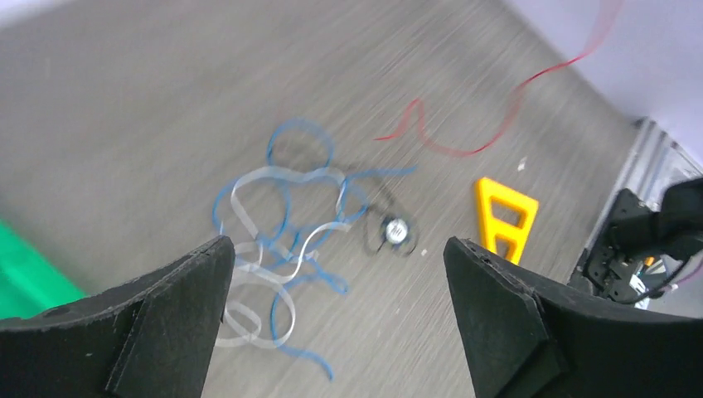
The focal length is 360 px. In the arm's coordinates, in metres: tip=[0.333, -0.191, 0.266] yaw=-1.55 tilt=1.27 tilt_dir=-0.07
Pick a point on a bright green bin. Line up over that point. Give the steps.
Bright green bin: at (37, 289)
Going straight down, the gripper lands at: (277, 304)
Offset right in the picture ≈ -0.195 m
Offset up in the picture ≈ 0.000 m
Picture right, in the arm's axes = (cos(yaw), sin(yaw)) = (cos(-1.55), sin(-1.55)) = (0.021, -1.000)
Picture up, in the arm's axes = (-sin(yaw), cos(yaw)) = (1.000, 0.021)
Move = offset right × picture right + offset up × picture up = -0.195 × (0.021, -1.000) + 0.000 × (1.000, 0.021) = (-0.004, 0.195) m
Target = tip + move = (0.333, -0.191) + (-0.004, 0.195) = (0.329, 0.004) m
Distance to move = √((-0.004)² + 0.195²) = 0.195 m
Lined up already (within 0.02 m)? 0.195 ≥ 0.02, so no
